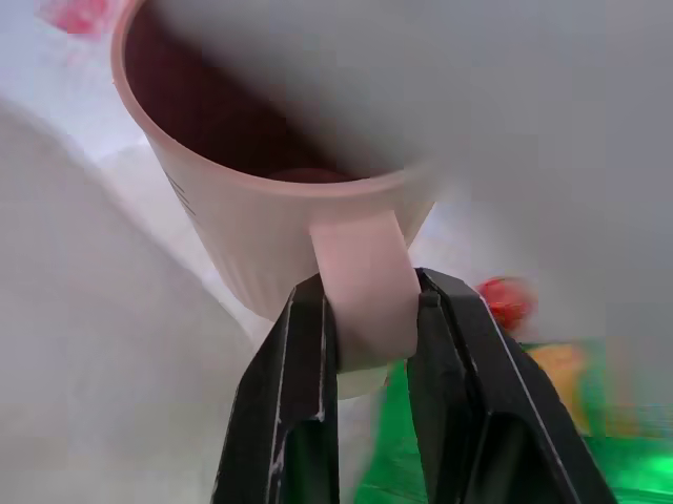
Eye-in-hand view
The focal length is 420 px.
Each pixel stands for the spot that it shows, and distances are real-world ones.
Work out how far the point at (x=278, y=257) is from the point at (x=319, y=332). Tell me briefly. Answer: roughly 34 mm
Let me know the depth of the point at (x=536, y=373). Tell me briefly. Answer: Approximately 63 mm.
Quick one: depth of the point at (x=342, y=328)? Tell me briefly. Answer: 76 mm or so.
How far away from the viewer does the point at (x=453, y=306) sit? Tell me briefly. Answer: Maybe 73 mm.
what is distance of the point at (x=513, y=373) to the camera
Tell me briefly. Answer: Depth: 62 mm.
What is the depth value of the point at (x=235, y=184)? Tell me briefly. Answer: That's 77 mm.
